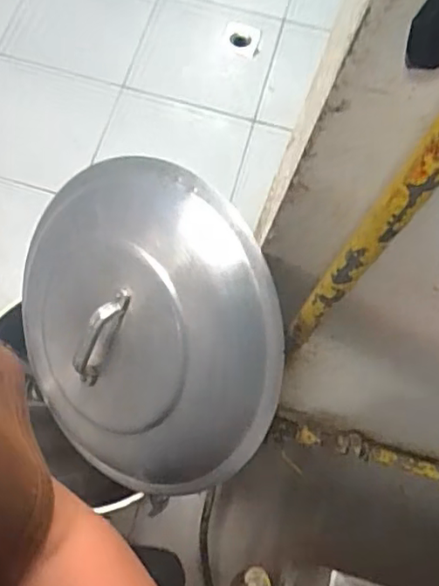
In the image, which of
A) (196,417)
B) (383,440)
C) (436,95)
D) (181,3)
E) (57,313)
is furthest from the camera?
(181,3)

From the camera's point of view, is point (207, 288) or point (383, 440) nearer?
point (207, 288)

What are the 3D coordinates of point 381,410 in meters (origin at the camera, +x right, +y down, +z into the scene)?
(0.252, 0.186, 0.946)

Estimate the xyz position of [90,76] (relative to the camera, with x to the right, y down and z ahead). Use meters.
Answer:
(-0.379, -0.624, 1.696)

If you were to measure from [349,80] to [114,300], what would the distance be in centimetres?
36.0

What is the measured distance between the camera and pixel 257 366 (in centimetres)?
61.2

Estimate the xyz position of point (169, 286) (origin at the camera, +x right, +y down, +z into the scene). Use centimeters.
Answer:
(-5.4, -0.5, 61.5)

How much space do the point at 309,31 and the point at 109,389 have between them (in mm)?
1283

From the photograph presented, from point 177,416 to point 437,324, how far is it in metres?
0.297

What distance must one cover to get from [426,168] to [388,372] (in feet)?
1.647

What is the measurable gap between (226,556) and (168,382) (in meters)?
0.827

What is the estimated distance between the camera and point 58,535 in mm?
335

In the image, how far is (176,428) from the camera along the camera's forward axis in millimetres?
649

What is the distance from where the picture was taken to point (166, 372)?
652mm

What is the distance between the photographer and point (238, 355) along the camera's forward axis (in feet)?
2.026

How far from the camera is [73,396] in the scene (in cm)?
72.1

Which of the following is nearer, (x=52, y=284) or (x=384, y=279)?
(x=384, y=279)

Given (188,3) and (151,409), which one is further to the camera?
(188,3)

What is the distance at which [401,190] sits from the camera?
0.381 metres

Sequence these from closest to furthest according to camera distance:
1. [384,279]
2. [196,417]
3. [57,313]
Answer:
1. [384,279]
2. [196,417]
3. [57,313]

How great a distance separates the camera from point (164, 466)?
681mm

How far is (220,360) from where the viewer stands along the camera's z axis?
62.6cm

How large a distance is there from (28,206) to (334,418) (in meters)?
0.951
